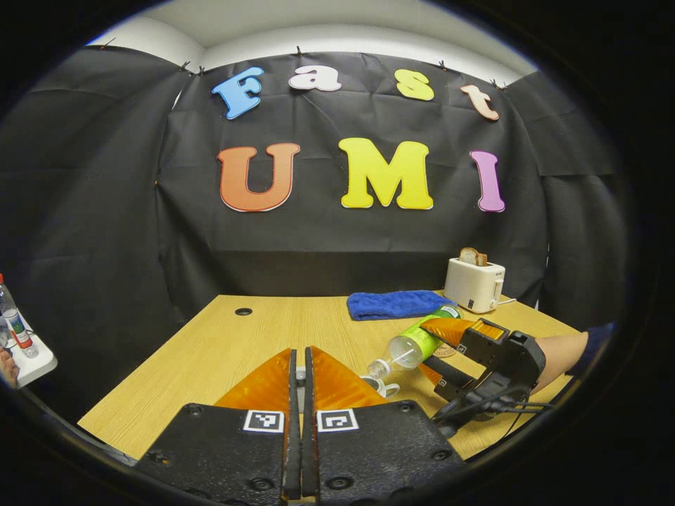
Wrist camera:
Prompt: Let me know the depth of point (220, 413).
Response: ~0.053 m.

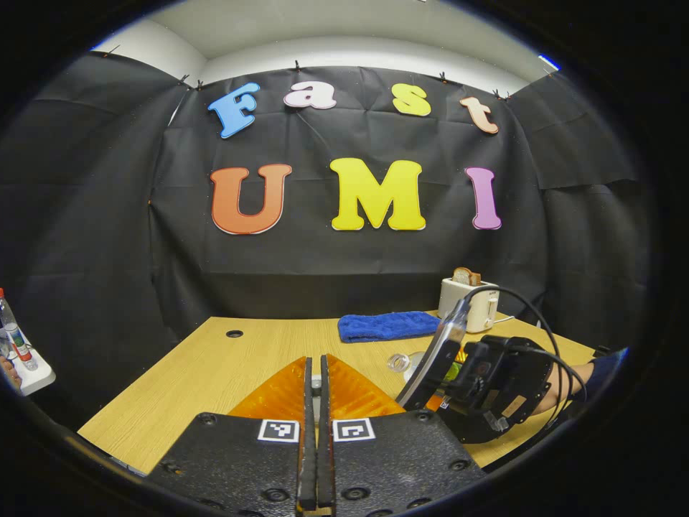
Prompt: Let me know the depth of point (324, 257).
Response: ~0.755 m.

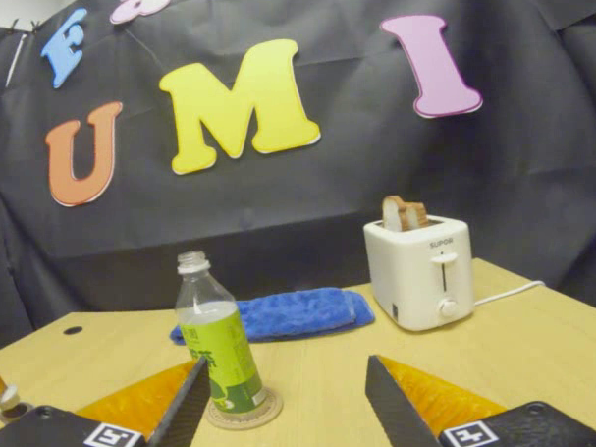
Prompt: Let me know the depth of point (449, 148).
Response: ~0.587 m.

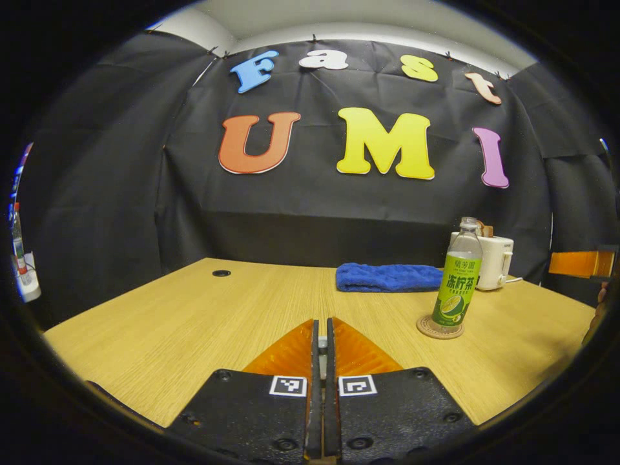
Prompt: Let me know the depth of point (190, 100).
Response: ~0.657 m.

